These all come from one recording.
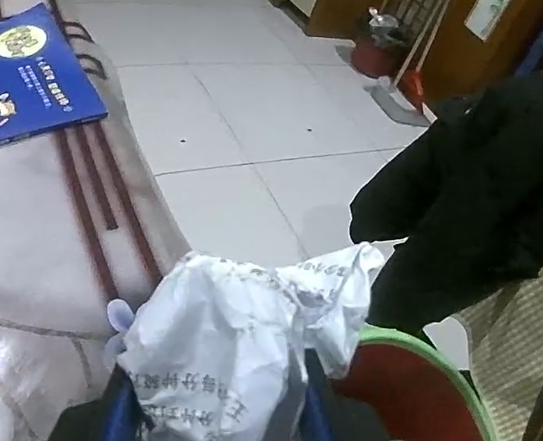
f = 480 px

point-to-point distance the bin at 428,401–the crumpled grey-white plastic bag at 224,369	0.45 m
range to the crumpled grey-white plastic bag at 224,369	0.09 m
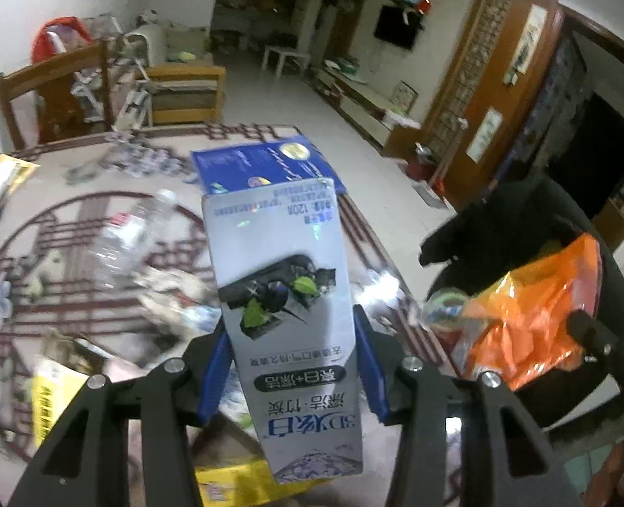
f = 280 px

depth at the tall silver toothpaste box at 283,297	0.10 m
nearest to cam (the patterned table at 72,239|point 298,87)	the patterned table at 72,239
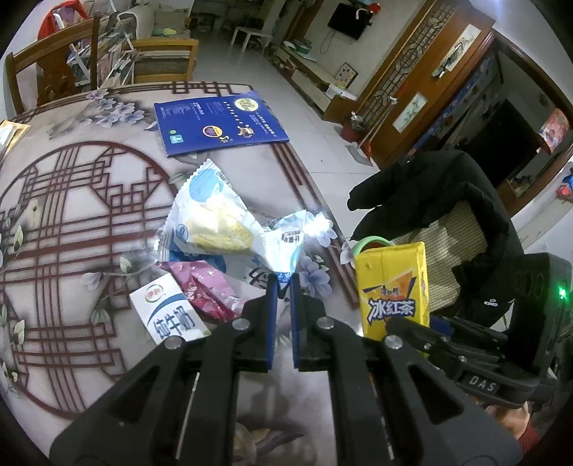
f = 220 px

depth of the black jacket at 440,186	0.51 m
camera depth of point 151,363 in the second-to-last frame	0.23 m
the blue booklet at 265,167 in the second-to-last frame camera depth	0.49 m
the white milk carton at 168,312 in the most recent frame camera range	0.17 m
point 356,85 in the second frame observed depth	2.82 m
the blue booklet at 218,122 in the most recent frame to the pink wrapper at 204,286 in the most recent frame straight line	0.32 m
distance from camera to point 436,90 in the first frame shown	2.21 m
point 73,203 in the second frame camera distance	0.32 m
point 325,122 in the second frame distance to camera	2.68 m
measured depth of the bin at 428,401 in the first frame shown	0.47 m
